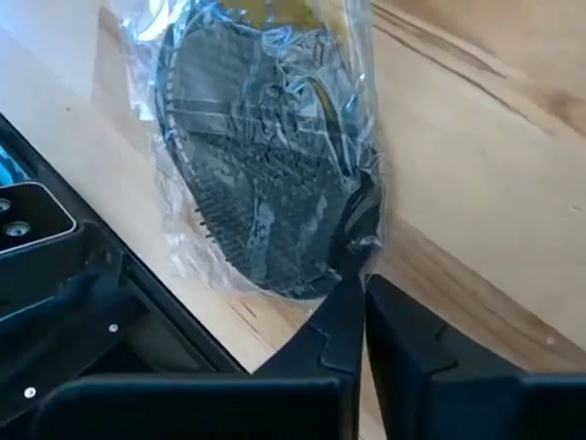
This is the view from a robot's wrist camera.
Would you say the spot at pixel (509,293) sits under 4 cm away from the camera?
no
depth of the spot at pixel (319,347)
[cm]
approx. 6.5 cm
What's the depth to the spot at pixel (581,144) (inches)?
approx. 2.9 in
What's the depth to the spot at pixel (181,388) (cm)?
approx. 3.5 cm
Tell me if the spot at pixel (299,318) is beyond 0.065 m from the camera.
yes
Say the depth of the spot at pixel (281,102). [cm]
approx. 10.9 cm
